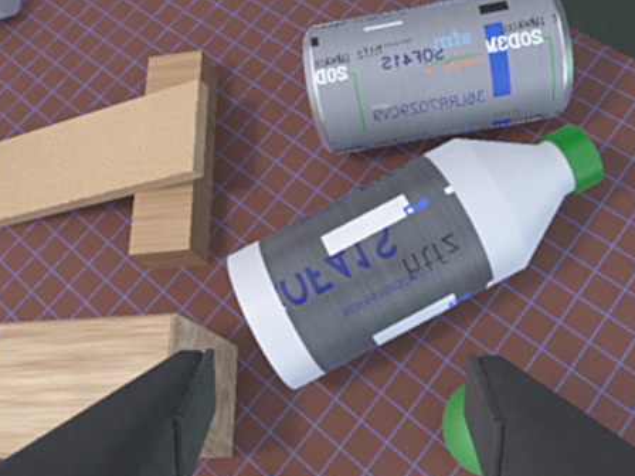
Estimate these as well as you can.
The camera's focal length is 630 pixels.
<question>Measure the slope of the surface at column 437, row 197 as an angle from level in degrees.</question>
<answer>2</answer>
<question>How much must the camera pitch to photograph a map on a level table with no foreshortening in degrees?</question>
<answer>23</answer>
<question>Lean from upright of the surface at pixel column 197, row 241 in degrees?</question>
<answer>0</answer>
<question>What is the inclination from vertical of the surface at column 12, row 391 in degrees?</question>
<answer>90</answer>
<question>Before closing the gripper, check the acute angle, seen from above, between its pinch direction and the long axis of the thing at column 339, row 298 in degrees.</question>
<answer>27</answer>
